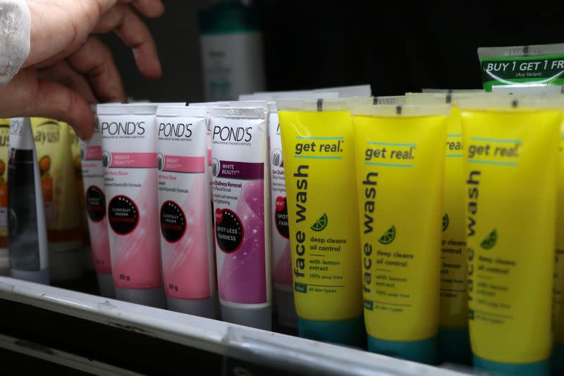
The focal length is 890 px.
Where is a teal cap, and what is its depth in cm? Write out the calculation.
Pixel: (512, 367)
Edges: (474, 365), (550, 370)
Span in pixels = √((550 − 474)² + (370 − 365)²) = 76 px
Real span ≈ 4.1 cm
Distance from the camera = focal length × real span / span in pixels = 890 × 4.1 / 76 = 48.0 cm
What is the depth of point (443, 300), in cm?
53.8
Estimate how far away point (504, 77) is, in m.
0.57
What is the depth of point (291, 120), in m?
0.55
